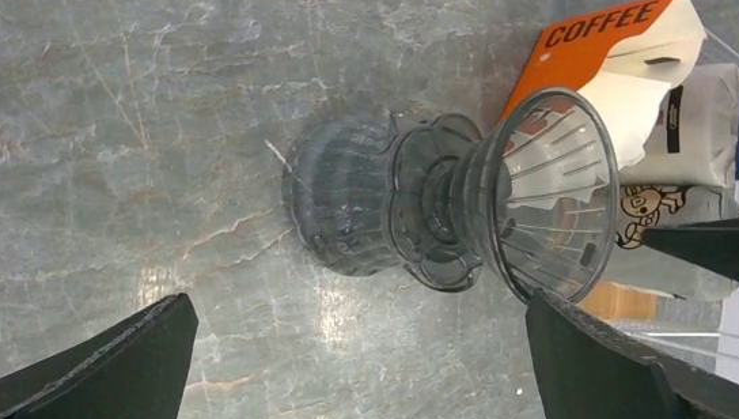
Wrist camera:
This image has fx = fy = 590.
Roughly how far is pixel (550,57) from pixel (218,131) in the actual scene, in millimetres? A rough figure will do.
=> Approx. 300 millimeters
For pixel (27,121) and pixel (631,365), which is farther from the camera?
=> Pixel (27,121)
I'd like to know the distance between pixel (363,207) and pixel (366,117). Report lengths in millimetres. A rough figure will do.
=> Approx. 101 millimeters
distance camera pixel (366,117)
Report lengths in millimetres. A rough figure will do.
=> Approx. 420 millimeters
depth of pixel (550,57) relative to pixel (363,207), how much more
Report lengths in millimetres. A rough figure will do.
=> Approx. 162 millimeters
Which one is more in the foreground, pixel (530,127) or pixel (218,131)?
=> Pixel (530,127)
